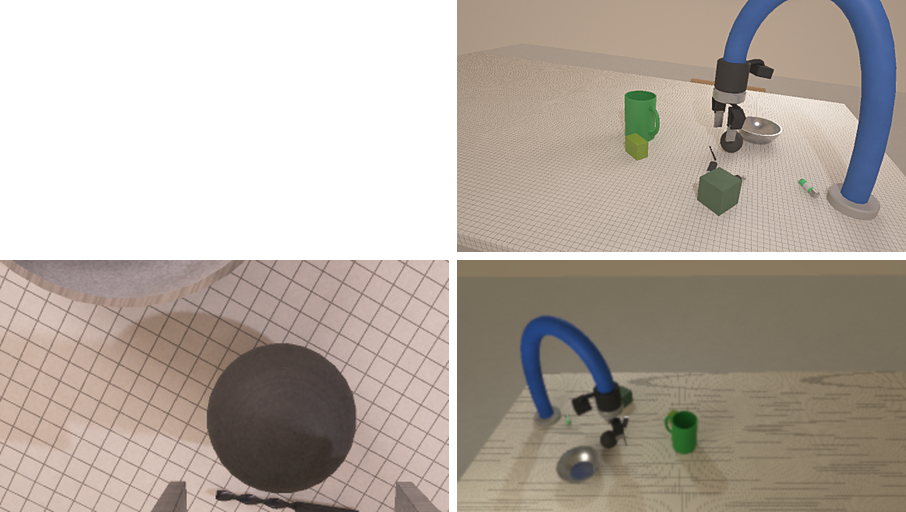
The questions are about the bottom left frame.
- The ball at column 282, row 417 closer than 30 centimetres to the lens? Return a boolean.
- true
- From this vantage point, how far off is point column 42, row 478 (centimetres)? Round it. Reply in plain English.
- Point column 42, row 478 has a depth from the camera of 21 centimetres.
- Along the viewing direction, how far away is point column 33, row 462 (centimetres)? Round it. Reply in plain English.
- The z-distance from the camera to point column 33, row 462 is 21 centimetres.
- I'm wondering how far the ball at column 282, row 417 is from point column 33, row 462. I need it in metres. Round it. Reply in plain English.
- Between point column 33, row 462 and the ball at column 282, row 417, the distance is 0.13 metres.
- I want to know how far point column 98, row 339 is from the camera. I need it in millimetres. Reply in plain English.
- In this image, the depth of point column 98, row 339 is roughly 197 millimetres.
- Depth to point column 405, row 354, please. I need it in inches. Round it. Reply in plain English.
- From where the picture was taken, point column 405, row 354 is about 7 inches away.
